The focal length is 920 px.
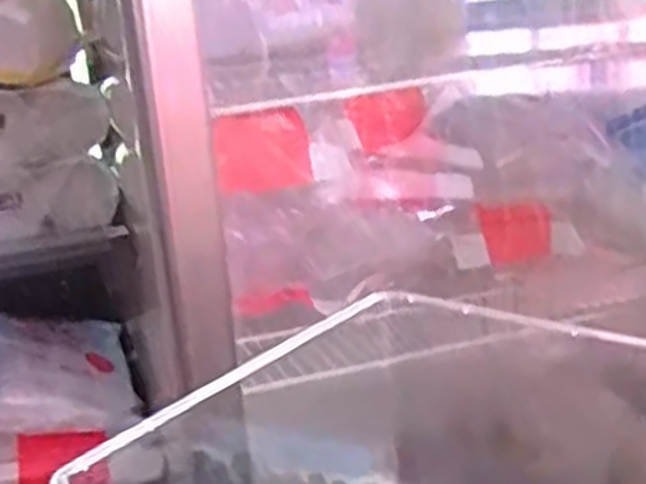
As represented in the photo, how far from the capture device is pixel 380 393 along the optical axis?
0.90 m

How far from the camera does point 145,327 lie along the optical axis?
1.23 meters

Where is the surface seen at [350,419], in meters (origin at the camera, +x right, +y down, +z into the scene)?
(0.027, 0.173, 0.909)

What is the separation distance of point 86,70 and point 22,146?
0.12 m

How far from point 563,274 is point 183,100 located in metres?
0.60

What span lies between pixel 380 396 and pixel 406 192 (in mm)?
237

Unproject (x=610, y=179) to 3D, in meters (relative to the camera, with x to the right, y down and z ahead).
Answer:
(0.367, -0.080, 1.174)

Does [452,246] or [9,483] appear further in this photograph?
[452,246]

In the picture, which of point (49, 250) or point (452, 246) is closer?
point (49, 250)

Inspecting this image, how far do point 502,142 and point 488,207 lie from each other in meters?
0.08

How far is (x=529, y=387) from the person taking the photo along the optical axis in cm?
137.5

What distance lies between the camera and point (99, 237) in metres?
0.90

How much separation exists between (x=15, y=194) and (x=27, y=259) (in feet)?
0.21

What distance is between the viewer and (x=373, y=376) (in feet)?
2.92

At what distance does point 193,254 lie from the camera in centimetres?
75.9

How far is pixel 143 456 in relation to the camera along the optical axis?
3.217 ft

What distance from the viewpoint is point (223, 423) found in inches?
39.08

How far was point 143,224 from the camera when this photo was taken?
2.886 ft

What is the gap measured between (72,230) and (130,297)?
307 mm

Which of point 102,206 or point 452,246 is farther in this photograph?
point 452,246

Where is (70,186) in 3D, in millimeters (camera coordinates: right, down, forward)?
(-248, -55, 907)
